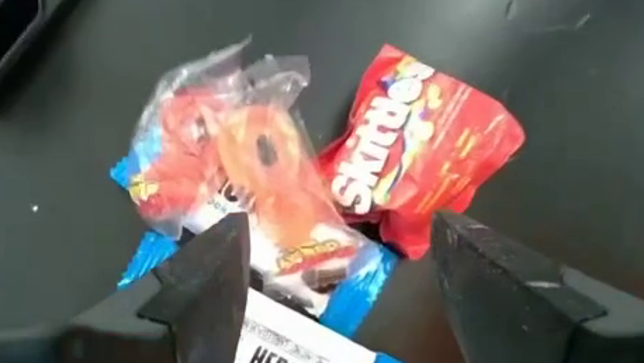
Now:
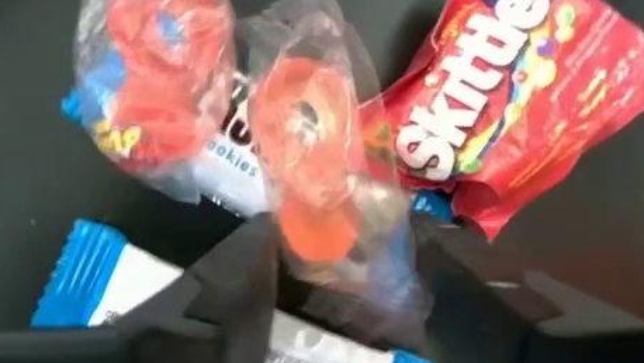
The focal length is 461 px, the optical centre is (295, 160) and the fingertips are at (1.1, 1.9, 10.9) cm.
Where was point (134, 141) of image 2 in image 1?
[152, 191]
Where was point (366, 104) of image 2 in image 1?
[309, 162]
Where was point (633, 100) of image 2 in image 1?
[500, 146]
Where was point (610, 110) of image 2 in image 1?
[483, 154]
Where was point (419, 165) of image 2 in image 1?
[348, 203]
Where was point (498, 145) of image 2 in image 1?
[400, 182]
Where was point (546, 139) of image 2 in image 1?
[435, 176]
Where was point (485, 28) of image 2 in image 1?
[383, 105]
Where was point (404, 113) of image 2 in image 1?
[334, 168]
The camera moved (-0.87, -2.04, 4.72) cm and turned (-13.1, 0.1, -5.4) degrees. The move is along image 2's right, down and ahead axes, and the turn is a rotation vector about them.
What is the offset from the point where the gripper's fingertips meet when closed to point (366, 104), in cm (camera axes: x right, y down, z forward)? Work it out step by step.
In image 1: (309, 162)
Lens distortion: small
Corrected for the turn = (309, 162) rotated by (13.1, -0.1, 5.4) degrees = (313, 56)
Parallax in x = 313 - 366 = -53 px
Pixels from centre = 313 - 295 = 18 px
Depth = (focal length * move right - pixels from centre * move ahead) / parallax = (461 * (-0.87) - 18 * 4.72) / (-53) = (-401.07 - 84.96) / (-53) = -486.03 / (-53) = 9.2 cm
Right of the camera = (x - centre x) * depth / focal length = (366 - 295) * 9.2 / 461 = 1.4 cm
Down from the camera = (y - centre y) * depth / focal length = (104 - 160) * 9.2 / 461 = -1.1 cm
Offset = (right, down, depth) - fingertips = (1.4, -1.1, 9.2) - (1.1, 1.9, 10.9) = (0.3, -3.0, -1.7) cm
Would the fingertips close on that exact spot? no
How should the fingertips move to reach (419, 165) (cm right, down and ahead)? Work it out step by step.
In image 1: (348, 203)
Lens distortion: small
Corrected for the turn = (348, 203) rotated by (13.1, -0.1, 5.4) degrees = (348, 102)
Parallax in x = 348 - 419 = -71 px
Pixels from centre = 348 - 295 = 53 px
Depth = (focal length * move right - pixels from centre * move ahead) / parallax = (461 * (-0.87) - 53 * 4.72) / (-71) = (-401.07 - 250.16) / (-71) = -651.23 / (-71) = 9.2 cm
Right of the camera = (x - centre x) * depth / focal length = (419 - 295) * 9.2 / 461 = 2.5 cm
Down from the camera = (y - centre y) * depth / focal length = (165 - 160) * 9.2 / 461 = 0.1 cm
Offset = (right, down, depth) - fingertips = (2.5, 0.1, 9.2) - (1.1, 1.9, 10.9) = (1.4, -1.8, -1.7) cm
Would the fingertips close on that exact spot? no
